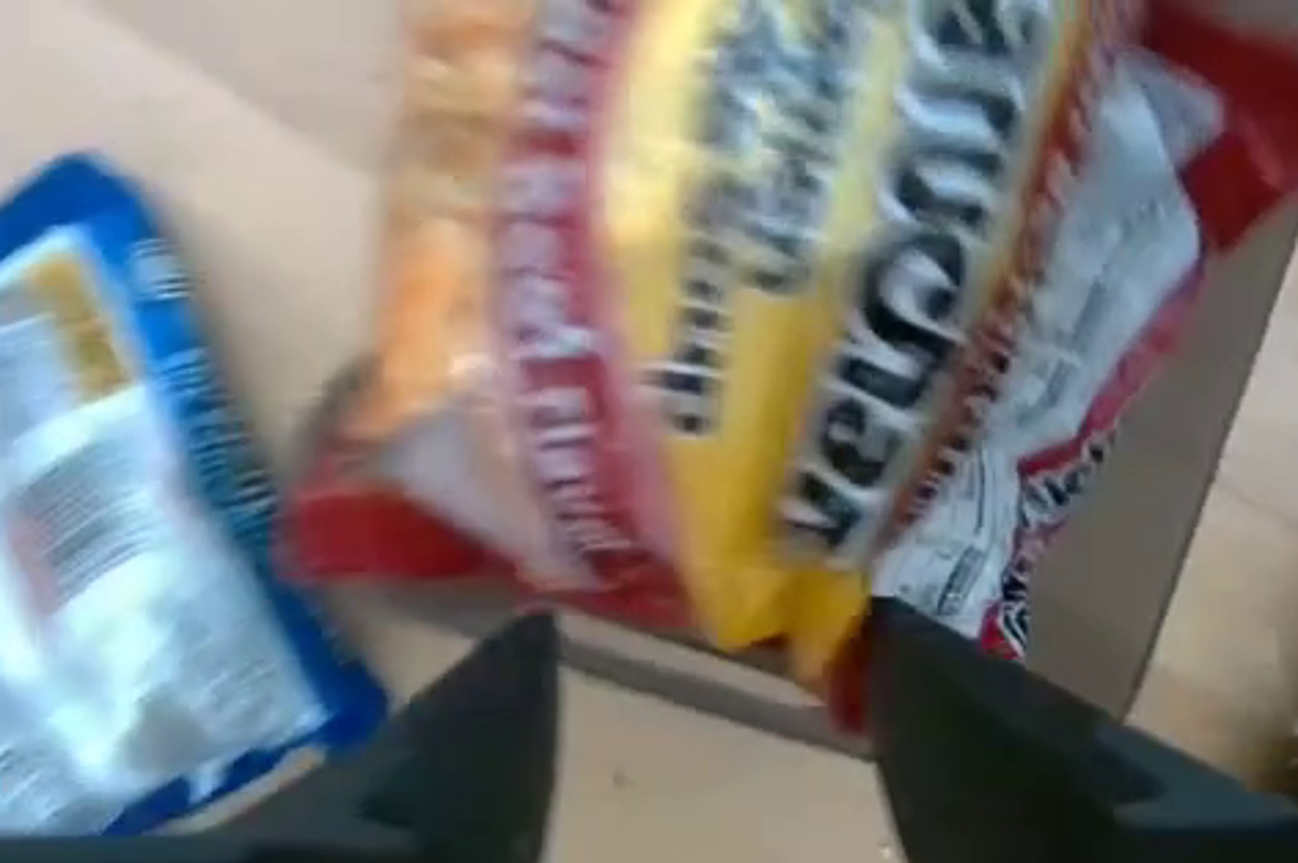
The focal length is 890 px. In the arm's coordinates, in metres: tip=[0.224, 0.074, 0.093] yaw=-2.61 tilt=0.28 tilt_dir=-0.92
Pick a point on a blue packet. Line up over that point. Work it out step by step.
Blue packet: pixel (75, 663)
Where the gripper would land: (690, 538)
Offset right in the image ~ -0.132 m
Offset up in the image ~ -0.025 m
Image right, in the arm's axes = (cos(yaw), sin(yaw)) = (cos(-2.61), sin(-2.61)) = (-0.862, -0.507)
Image up, in the arm's axes = (-sin(yaw), cos(yaw)) = (0.507, -0.862)
Move = offset right * image right + offset up * image up = -0.132 * (-0.862, -0.507) + (-0.025) * (0.507, -0.862) = (0.101, 0.088) m
Goal = tip + move = (0.224, 0.074) + (0.101, 0.088) = (0.325, 0.162) m
Length of the move = sqrt(0.101**2 + 0.088**2) = 0.134 m
Lined up to begin with (within 0.02 m)? 0.134 >= 0.02, so no
